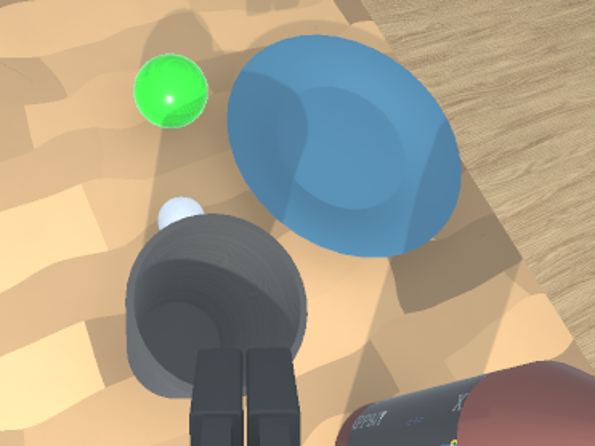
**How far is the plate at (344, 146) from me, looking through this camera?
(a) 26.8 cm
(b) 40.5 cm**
(b)

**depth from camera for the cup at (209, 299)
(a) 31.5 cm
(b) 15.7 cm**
(a)

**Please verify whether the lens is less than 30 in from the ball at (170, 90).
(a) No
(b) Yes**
(b)

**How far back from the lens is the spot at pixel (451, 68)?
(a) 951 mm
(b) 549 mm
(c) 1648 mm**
(c)

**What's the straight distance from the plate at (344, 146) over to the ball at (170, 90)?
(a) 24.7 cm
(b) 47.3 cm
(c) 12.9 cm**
(c)

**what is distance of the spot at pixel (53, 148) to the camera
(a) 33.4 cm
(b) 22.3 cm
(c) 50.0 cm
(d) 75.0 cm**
(a)

